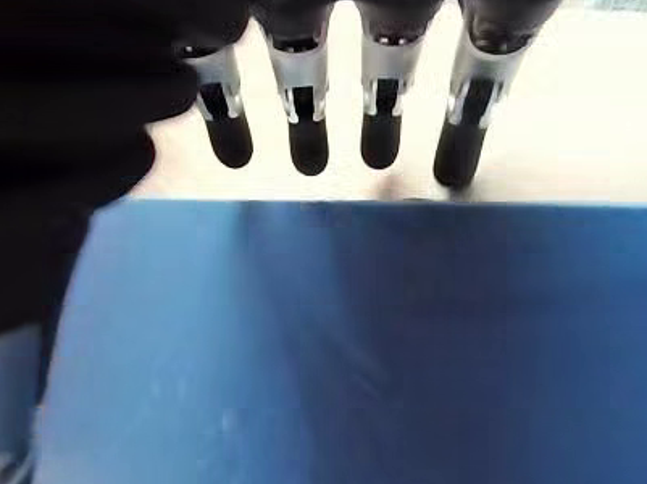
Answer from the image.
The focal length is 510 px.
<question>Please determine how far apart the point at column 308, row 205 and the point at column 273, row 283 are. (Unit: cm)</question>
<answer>2.8 cm</answer>
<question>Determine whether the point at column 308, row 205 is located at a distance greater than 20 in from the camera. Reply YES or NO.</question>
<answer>NO</answer>
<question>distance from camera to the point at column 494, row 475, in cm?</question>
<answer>13.5 cm</answer>
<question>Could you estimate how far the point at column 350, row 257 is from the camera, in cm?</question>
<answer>16.0 cm</answer>
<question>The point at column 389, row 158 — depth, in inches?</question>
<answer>6.8 in</answer>
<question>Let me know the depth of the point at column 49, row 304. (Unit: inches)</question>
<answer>2.6 in</answer>
